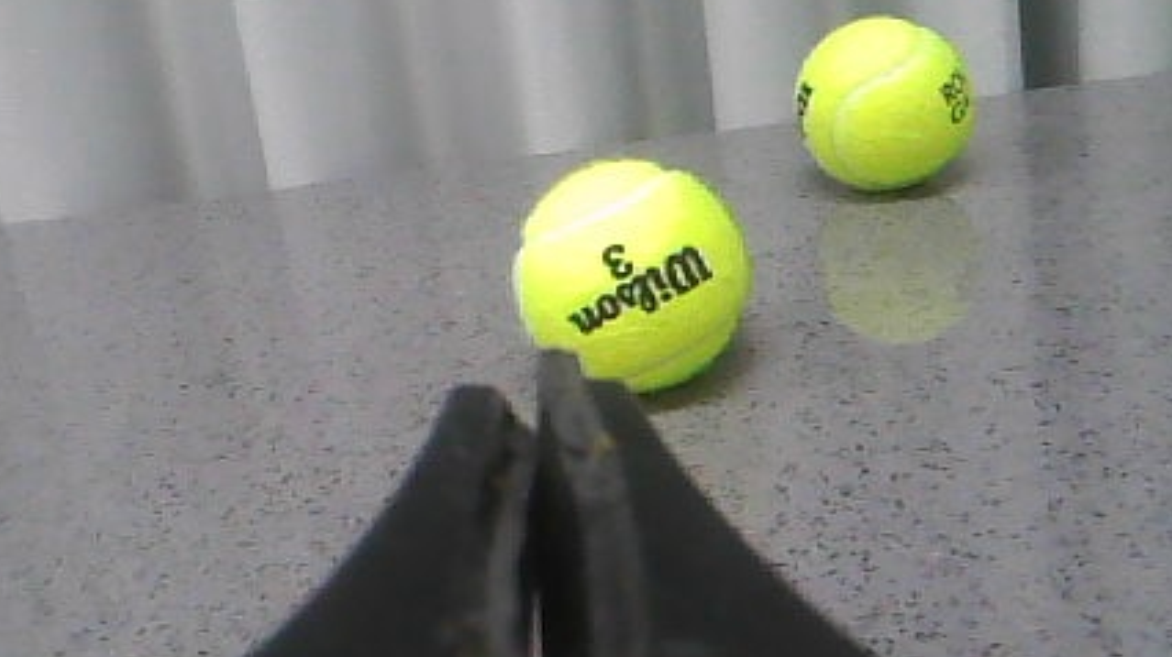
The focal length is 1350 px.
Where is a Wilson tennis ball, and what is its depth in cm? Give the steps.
Location: (634, 273)
Edges: (521, 241), (743, 304)
Size in pixels = √((743 - 521)² + (304 - 241)²) = 231 px
Physical size ≈ 6.5 cm
Depth = focal length · physical size / size in pixels = 1350 · 6.5 / 231 = 38.0 cm
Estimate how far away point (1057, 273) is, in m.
0.432
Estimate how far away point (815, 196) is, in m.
0.541
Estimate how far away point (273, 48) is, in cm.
66.1
